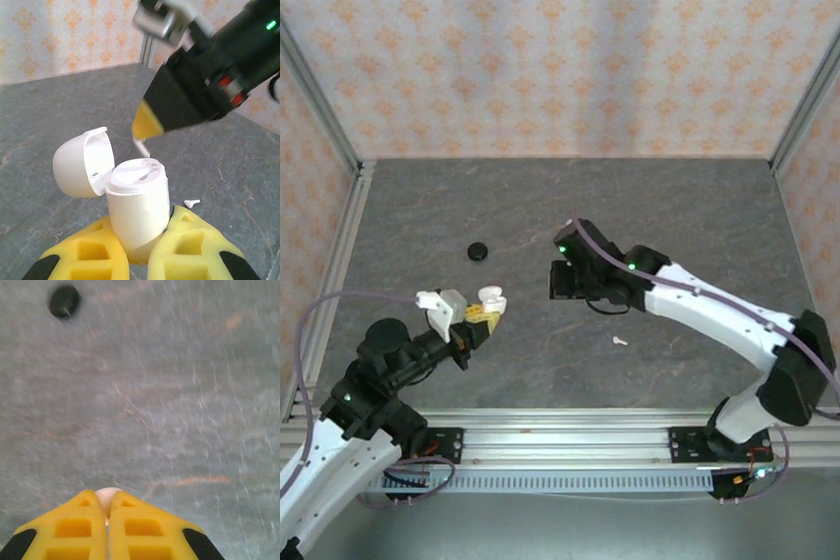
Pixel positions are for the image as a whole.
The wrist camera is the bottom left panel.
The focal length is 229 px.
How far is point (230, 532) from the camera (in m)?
0.23
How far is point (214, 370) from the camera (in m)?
0.25
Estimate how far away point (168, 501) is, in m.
0.26
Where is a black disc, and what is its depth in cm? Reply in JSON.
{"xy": [64, 302], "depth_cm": 31.8}
